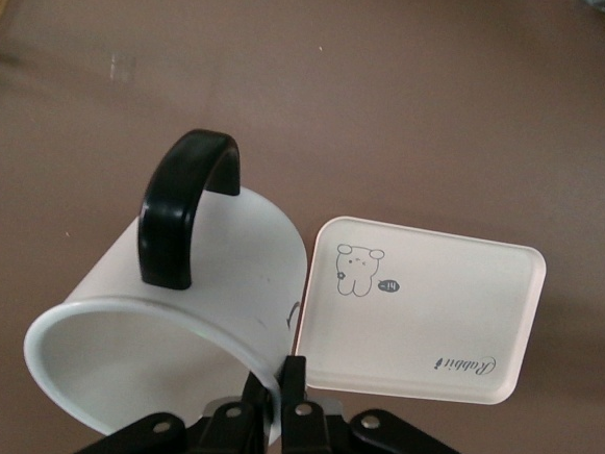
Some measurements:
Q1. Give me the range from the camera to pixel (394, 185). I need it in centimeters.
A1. 48.7

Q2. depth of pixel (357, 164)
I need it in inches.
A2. 18.8

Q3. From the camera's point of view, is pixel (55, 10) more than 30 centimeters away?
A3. Yes

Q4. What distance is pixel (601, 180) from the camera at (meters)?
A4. 0.520

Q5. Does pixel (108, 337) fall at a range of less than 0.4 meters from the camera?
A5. Yes

